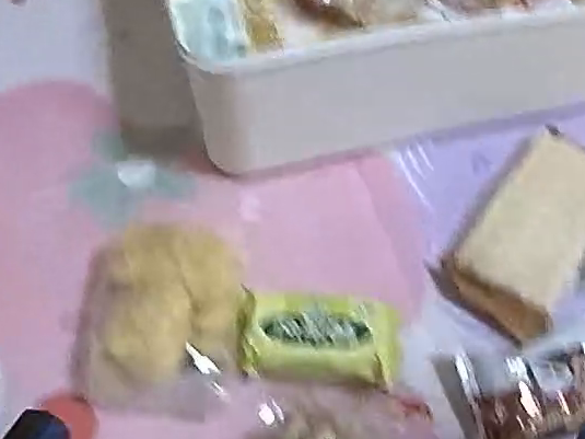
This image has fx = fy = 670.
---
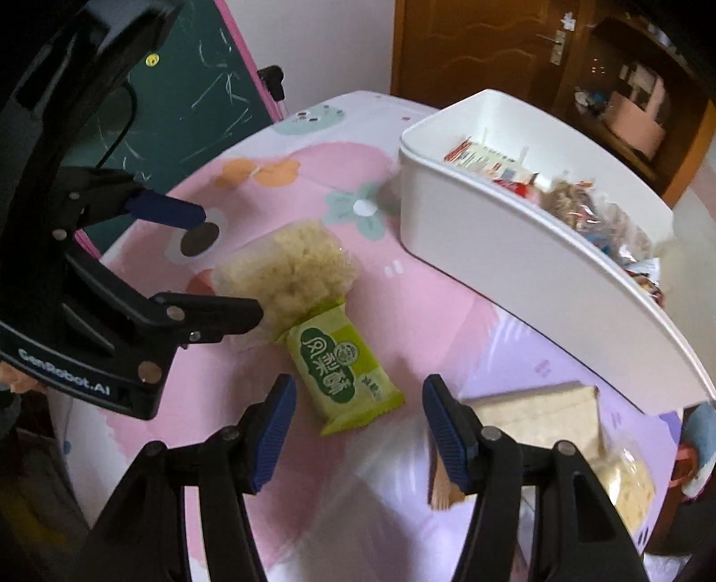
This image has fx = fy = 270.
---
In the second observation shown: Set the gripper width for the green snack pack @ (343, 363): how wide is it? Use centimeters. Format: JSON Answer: {"value_cm": 4.0}
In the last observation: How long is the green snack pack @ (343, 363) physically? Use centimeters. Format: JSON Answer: {"value_cm": 6.7}
